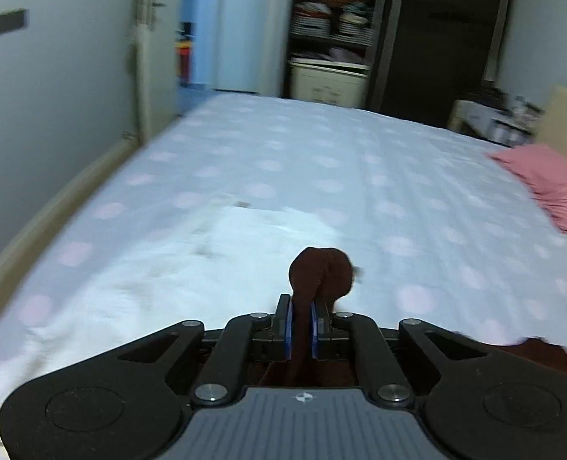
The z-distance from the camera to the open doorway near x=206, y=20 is 279.8 centimeters.
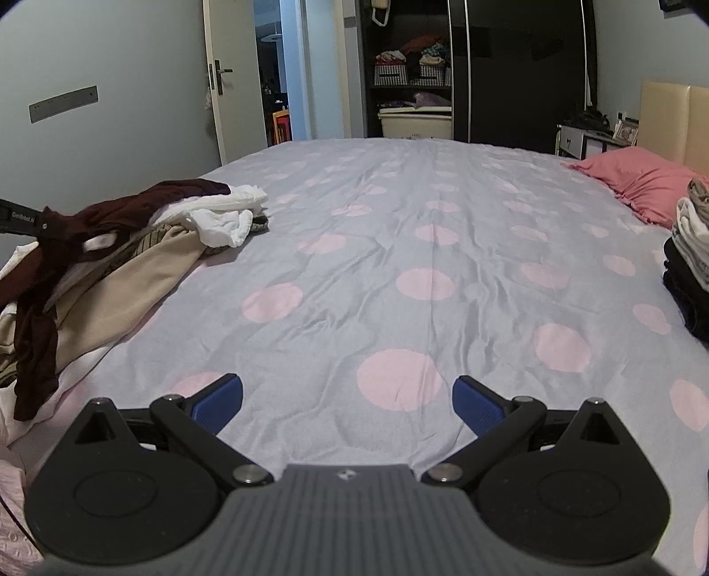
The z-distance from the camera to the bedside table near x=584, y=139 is 126.3 centimeters.
